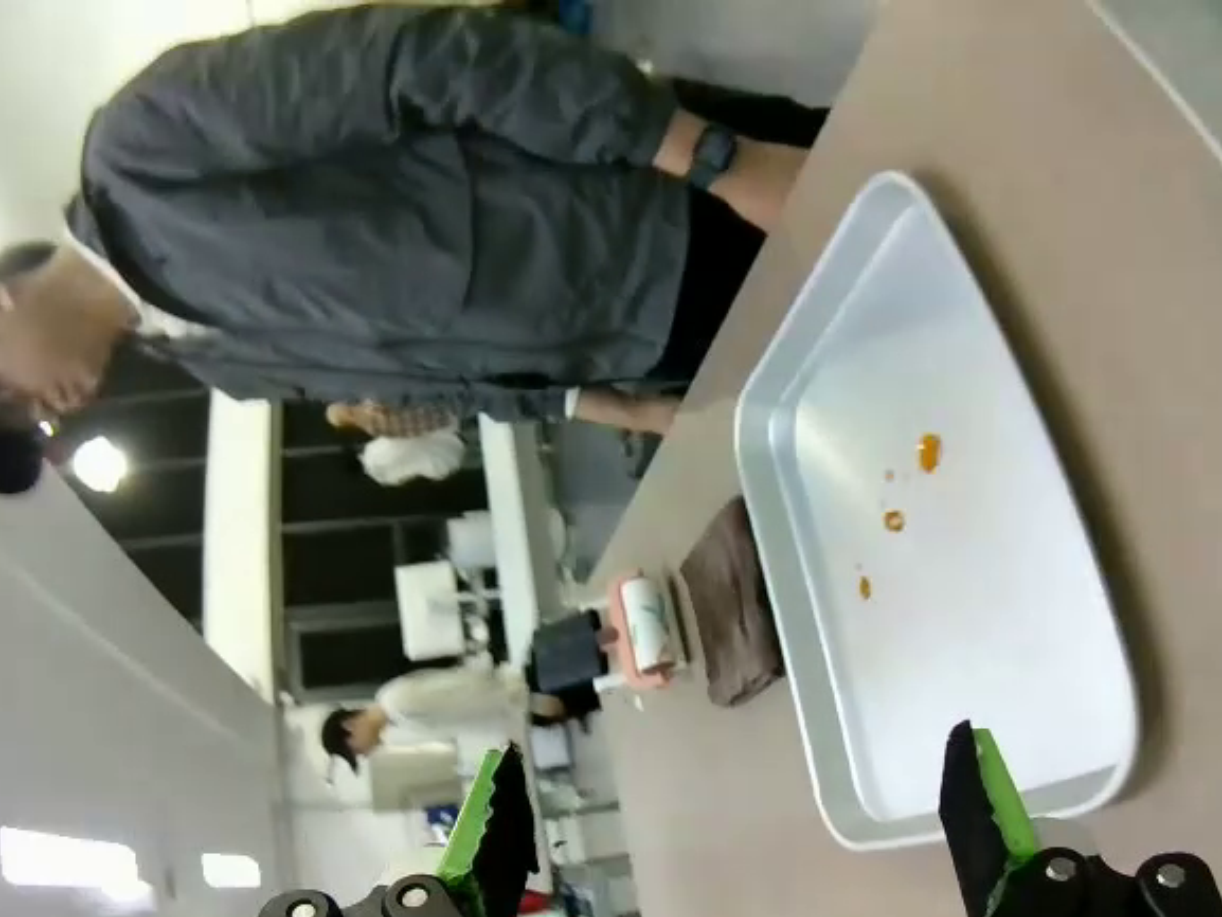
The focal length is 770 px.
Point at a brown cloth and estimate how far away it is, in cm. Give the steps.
Pixel: (723, 572)
Edges: (707, 527), (749, 700)
Size in the image = √((749 − 707)² + (700 − 527)²) = 178 px
Physical size ≈ 16.6 cm
Distance from the camera = focal length × physical size / size in the image = 770 × 16.6 / 178 = 71.8 cm
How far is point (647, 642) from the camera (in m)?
0.832
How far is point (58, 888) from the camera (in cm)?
204.8
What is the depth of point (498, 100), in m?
0.554
